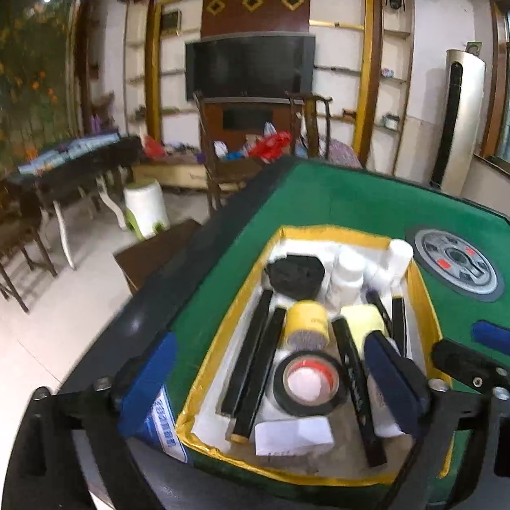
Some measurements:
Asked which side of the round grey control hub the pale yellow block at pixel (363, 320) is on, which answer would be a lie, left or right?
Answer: Right
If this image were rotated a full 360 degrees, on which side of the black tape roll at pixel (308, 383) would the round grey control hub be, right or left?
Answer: Right
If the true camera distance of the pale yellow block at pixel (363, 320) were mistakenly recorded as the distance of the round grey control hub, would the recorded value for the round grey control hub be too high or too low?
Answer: Too low
